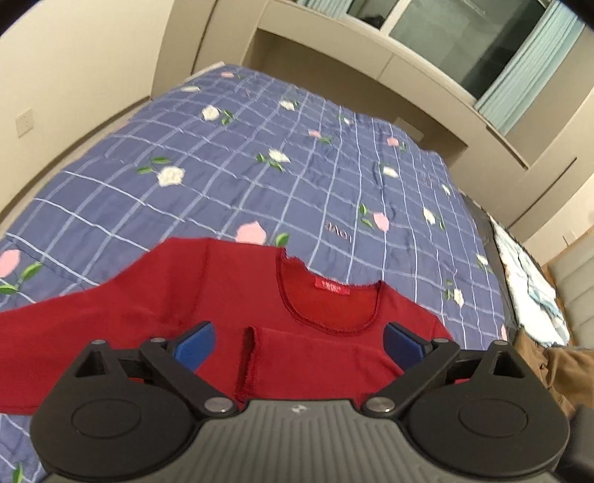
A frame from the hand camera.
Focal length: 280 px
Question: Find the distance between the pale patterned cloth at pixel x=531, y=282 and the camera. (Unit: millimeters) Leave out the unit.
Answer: 828

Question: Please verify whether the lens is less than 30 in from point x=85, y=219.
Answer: Yep

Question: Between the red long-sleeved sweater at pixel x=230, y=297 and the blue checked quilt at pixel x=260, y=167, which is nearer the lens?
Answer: red long-sleeved sweater

